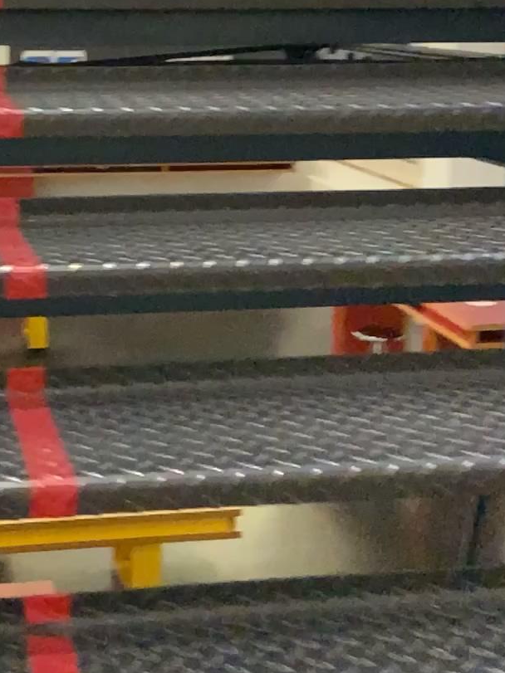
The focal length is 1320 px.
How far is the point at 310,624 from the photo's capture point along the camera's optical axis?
148cm

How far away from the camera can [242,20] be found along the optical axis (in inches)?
92.4

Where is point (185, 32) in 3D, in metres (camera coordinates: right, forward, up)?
(-0.12, 2.30, 0.53)

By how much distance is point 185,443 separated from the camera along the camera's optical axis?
153 cm

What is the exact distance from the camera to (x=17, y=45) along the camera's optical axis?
7.22 feet

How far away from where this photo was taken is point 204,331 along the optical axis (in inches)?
71.8

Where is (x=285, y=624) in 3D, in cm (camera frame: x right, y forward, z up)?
(3, 147, -31)

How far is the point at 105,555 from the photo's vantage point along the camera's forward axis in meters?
1.50

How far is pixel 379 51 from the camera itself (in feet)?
7.70

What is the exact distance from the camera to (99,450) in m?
1.51

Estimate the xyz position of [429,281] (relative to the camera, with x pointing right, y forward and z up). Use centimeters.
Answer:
(25, 191, 8)

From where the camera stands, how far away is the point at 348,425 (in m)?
1.60
